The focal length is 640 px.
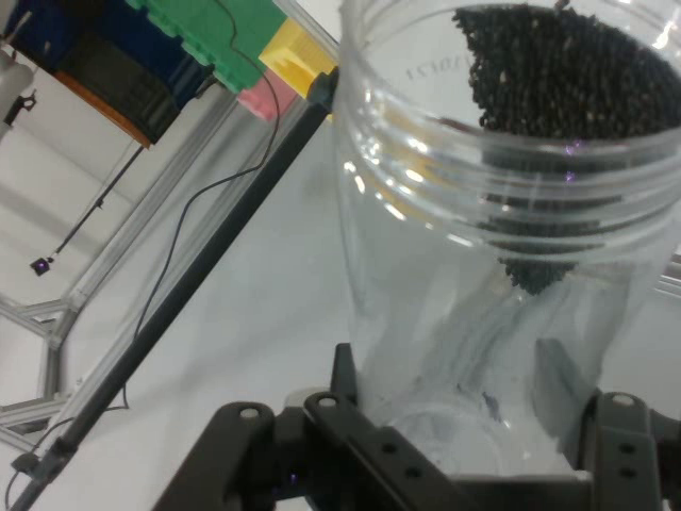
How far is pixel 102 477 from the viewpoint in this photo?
5.173 ft

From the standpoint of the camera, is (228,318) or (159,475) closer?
(159,475)

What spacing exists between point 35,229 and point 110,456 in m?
1.801

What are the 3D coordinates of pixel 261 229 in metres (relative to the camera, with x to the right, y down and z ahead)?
(-0.220, -0.071, 1.780)

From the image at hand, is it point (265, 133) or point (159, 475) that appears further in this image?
point (265, 133)

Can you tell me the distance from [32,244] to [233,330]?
1967mm

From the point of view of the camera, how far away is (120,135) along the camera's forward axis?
3.103 m

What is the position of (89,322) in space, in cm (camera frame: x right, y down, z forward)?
(-105.2, 28.2, 272.1)

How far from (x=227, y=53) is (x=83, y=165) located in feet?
4.390

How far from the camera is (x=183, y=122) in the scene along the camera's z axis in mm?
3264

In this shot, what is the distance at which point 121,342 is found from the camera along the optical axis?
7.278ft

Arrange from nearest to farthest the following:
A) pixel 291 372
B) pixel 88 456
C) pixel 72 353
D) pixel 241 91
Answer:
1. pixel 291 372
2. pixel 88 456
3. pixel 241 91
4. pixel 72 353

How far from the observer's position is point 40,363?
2.717 metres

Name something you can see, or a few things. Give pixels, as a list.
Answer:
- clear plastic jar (500,245)

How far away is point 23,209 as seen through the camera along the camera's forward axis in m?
3.019

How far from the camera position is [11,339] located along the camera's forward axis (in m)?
2.922

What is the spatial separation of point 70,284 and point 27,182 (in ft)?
1.789

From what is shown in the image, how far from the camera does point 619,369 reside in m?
0.767
